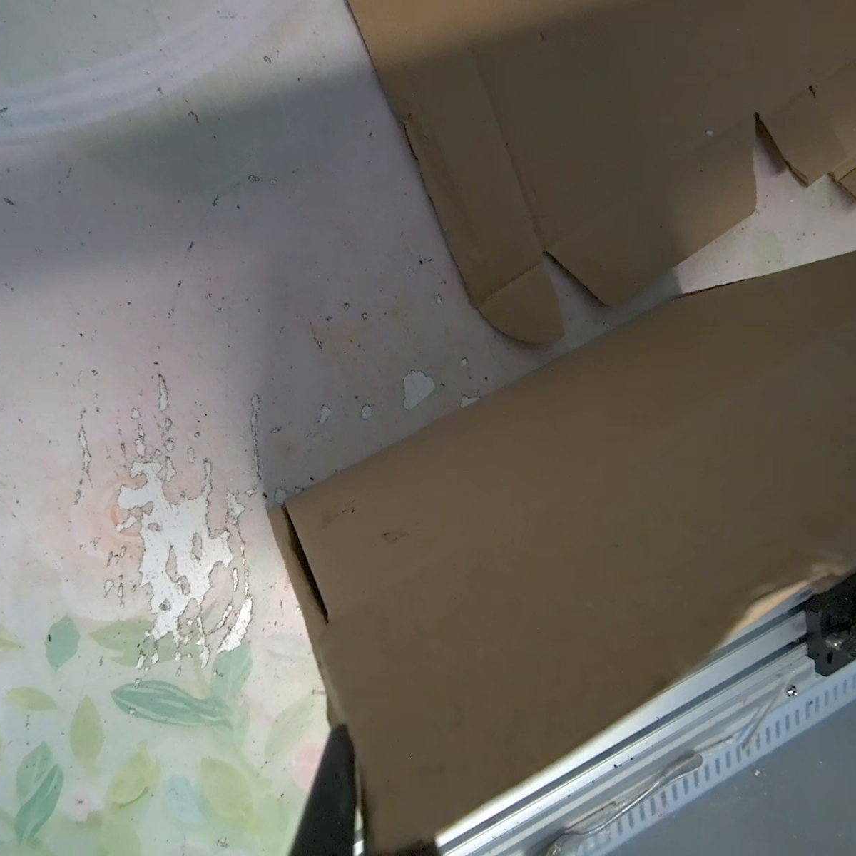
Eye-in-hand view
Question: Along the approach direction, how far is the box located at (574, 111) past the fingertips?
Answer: 10 inches

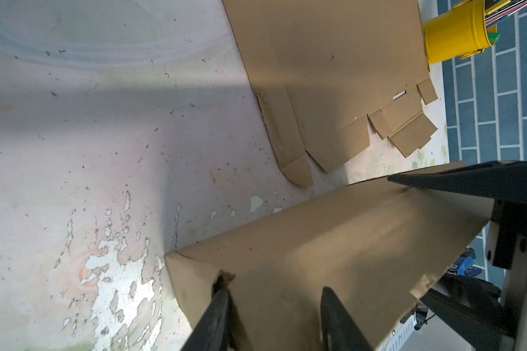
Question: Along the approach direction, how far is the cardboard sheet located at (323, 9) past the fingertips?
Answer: 14 inches

